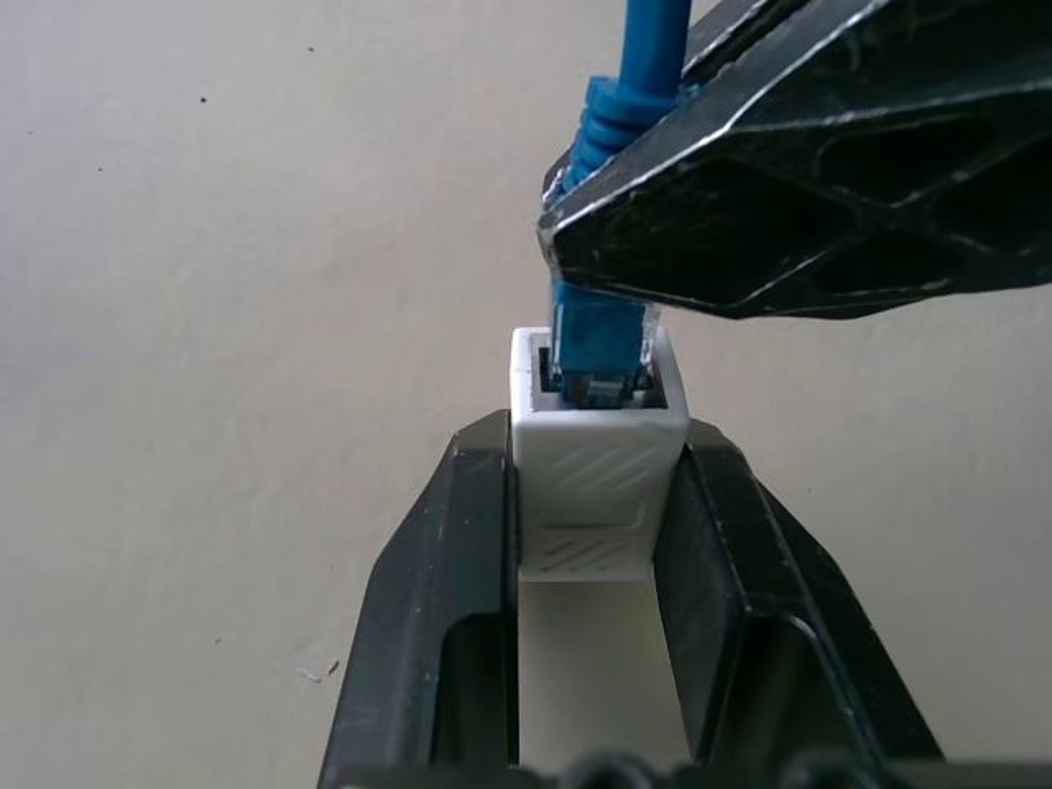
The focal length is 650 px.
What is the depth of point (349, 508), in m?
0.104
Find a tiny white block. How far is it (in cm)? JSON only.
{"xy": [594, 469], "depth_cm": 8.0}
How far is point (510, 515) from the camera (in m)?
0.071
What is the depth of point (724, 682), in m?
0.063
